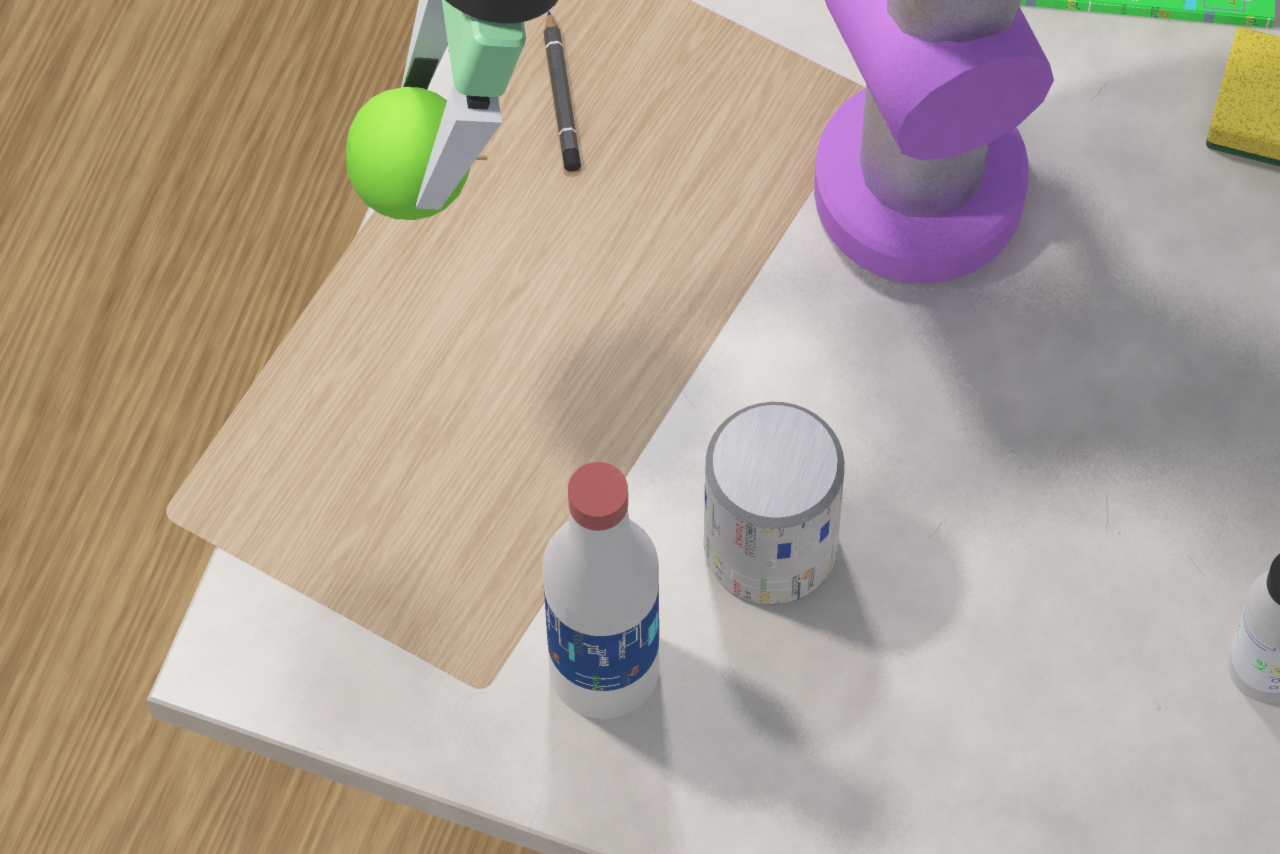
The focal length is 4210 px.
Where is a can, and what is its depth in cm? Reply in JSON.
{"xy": [773, 502], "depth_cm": 221.9}
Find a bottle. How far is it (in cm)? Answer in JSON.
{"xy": [601, 599], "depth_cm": 215.0}
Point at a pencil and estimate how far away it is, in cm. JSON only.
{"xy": [561, 95], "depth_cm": 244.3}
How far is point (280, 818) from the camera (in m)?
3.193
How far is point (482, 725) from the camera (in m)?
2.283
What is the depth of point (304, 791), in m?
3.202
